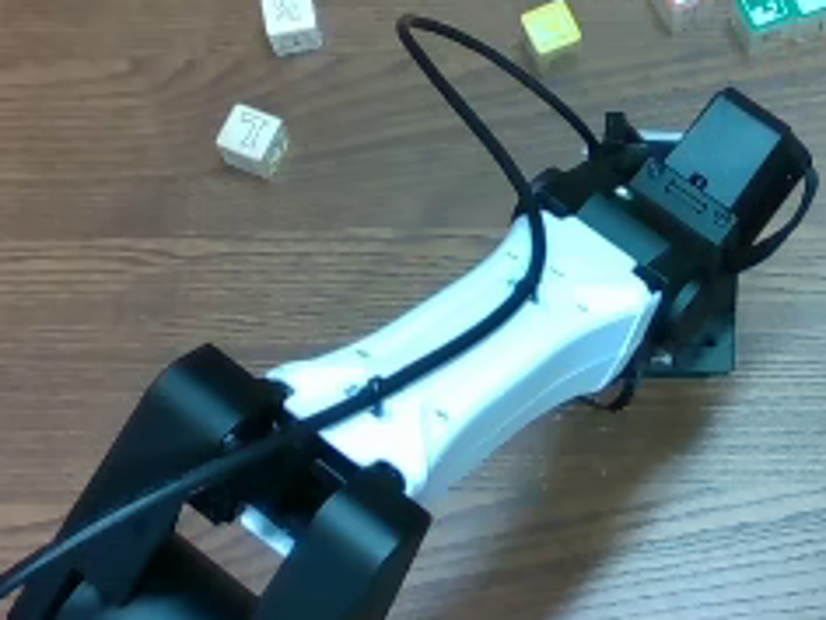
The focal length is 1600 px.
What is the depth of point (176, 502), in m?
0.47
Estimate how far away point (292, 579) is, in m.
0.46
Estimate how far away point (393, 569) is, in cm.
45.7
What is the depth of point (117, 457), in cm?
47.4
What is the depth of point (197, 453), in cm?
46.7
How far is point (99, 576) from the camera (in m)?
0.48
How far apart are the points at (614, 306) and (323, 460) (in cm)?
14.9
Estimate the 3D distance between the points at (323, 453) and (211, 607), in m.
0.06
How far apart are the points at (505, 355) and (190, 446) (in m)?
0.12
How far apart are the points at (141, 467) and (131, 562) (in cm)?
2.8
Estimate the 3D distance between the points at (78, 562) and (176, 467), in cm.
4.4
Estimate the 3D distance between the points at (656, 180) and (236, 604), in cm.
28.7
